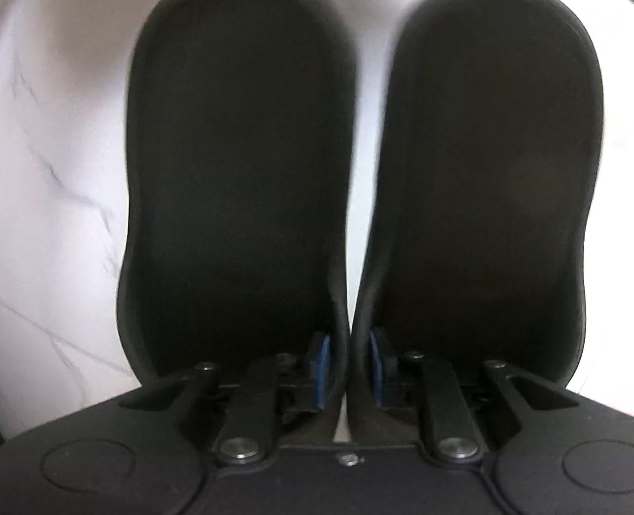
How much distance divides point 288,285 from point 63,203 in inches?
6.98

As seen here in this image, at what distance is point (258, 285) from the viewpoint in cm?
14.7

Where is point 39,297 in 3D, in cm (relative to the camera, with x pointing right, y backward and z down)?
(-20.8, -21.8, 3.0)

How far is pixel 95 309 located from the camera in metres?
0.221

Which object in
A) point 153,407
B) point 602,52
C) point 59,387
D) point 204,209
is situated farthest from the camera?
point 59,387

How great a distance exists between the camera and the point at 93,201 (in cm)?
20.7

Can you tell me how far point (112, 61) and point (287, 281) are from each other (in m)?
0.186

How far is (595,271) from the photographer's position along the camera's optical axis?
22.6cm

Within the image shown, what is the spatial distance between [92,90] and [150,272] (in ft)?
0.469

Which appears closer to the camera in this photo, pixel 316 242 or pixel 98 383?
pixel 316 242

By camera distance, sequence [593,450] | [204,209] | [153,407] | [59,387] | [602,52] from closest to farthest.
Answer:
[593,450], [153,407], [204,209], [602,52], [59,387]

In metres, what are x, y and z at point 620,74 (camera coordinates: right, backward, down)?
(0.237, -0.193, -0.147)

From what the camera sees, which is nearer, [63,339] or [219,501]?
[219,501]

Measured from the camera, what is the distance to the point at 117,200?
0.207 meters

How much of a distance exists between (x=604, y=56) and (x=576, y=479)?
0.304 metres

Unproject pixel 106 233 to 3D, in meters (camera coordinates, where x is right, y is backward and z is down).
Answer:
(-0.136, -0.211, -0.015)

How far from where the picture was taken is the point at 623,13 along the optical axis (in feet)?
0.589

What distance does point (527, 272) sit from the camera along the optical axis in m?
0.134

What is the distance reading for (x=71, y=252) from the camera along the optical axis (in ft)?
0.698

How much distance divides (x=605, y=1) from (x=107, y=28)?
0.381 m

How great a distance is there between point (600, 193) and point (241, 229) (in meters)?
0.251

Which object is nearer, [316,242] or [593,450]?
[593,450]

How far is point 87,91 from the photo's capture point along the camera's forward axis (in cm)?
19.1
